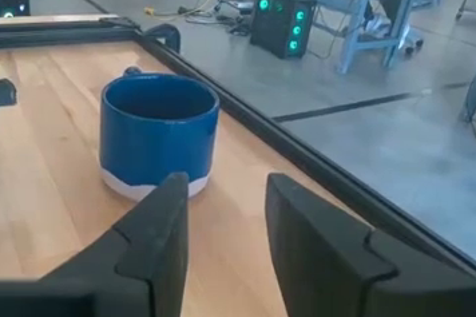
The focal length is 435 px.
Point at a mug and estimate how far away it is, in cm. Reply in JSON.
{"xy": [158, 135], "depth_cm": 33.6}
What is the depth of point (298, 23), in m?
3.247
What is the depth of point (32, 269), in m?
0.291
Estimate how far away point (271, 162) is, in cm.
44.6
